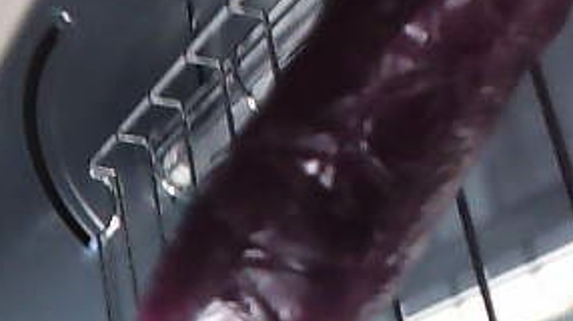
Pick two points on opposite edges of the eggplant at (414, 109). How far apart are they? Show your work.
Real span ≈ 3.3 cm
Endpoints: (305, 44), (477, 146)
Span in the image = sqrt((477 - 305)^2 + (146 - 44)^2) = 200 px
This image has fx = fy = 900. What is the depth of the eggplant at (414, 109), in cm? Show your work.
Distance = focal length * real span / span in the image = 900 * 3.3 / 200 = 14.8 cm
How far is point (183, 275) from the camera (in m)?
0.159
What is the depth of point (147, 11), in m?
0.302
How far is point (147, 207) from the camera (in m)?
0.355
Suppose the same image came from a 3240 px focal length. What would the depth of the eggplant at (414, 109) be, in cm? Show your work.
Distance = focal length * real span / span in the image = 3240 * 3.3 / 200 = 53.5 cm
